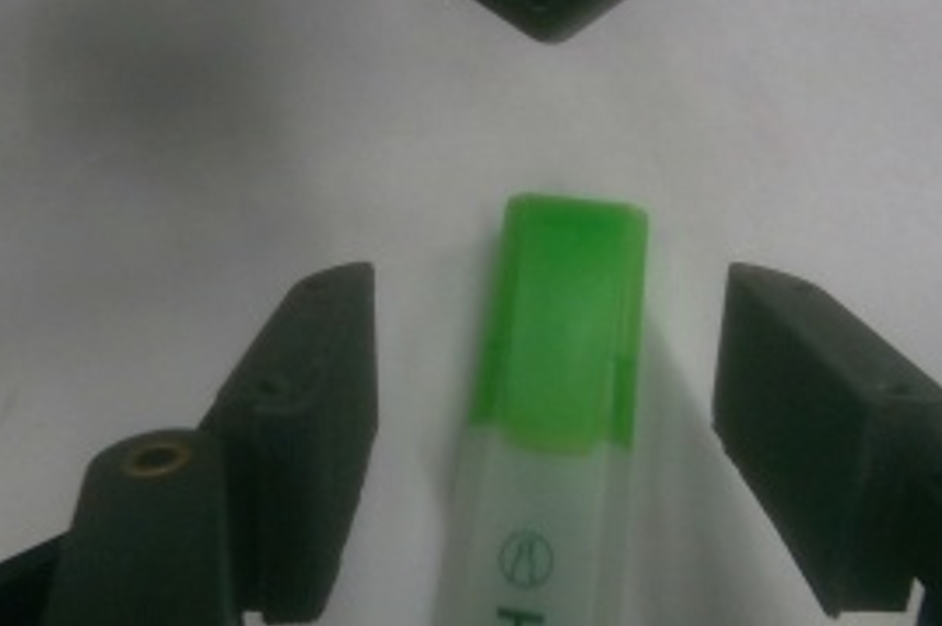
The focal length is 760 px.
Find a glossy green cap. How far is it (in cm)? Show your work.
Location: (558, 375)
Endpoints: (549, 450), (572, 200)
Span in the image = sqrt((572 - 549)**2 + (450 - 200)**2) = 251 px
True span ~ 4.3 cm
Depth = focal length * true span / span in the image = 760 * 4.3 / 251 = 13.0 cm
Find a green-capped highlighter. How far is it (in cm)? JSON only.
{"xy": [548, 428], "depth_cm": 11.9}
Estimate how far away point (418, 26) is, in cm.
16.1
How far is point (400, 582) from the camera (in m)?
0.115
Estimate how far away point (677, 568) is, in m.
0.113
